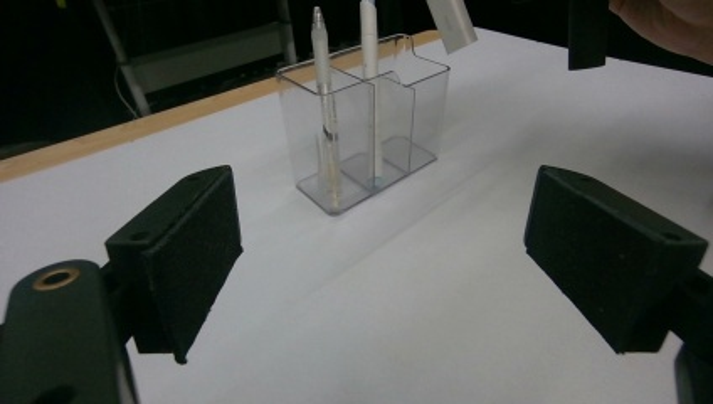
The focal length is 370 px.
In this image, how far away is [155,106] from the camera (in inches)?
77.87

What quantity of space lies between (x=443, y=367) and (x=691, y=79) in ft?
1.699

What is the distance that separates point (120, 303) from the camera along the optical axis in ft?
0.207

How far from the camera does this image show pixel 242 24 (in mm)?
2068

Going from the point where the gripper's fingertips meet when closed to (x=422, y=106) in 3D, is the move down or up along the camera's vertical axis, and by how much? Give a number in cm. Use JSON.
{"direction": "up", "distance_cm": 7.8}

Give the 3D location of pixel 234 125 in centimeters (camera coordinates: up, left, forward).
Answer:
(8.9, 14.2, 42.3)

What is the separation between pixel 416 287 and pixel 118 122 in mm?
1831

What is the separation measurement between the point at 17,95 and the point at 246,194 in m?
1.674

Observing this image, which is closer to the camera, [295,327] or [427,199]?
[295,327]

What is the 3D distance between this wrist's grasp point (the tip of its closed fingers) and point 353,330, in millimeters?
125

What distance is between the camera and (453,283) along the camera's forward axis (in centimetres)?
23.6

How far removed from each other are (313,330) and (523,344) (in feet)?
0.390

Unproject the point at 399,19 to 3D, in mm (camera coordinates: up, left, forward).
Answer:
(759, -177, 1508)

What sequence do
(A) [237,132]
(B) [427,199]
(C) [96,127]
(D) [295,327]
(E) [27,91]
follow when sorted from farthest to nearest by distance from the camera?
(C) [96,127]
(E) [27,91]
(A) [237,132]
(B) [427,199]
(D) [295,327]

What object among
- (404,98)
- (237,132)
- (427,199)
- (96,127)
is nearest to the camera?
(404,98)

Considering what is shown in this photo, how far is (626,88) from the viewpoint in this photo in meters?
0.448

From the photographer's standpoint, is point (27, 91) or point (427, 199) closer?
point (427, 199)

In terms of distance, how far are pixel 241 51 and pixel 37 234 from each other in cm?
171.2

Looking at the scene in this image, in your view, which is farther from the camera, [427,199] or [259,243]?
[427,199]

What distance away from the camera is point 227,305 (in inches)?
9.05

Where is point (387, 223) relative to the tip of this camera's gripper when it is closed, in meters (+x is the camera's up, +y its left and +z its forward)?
(-0.014, -0.014, 0.173)

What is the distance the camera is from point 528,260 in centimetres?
24.9

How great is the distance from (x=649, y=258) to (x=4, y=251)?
1.258 ft

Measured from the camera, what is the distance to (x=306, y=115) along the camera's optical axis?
249mm

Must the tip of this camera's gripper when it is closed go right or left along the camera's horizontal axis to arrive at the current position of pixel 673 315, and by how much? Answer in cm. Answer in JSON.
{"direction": "right", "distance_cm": 5.1}

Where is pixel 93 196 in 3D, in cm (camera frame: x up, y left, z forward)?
(0.6, 23.8, 32.7)

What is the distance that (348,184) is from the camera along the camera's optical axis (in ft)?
0.923
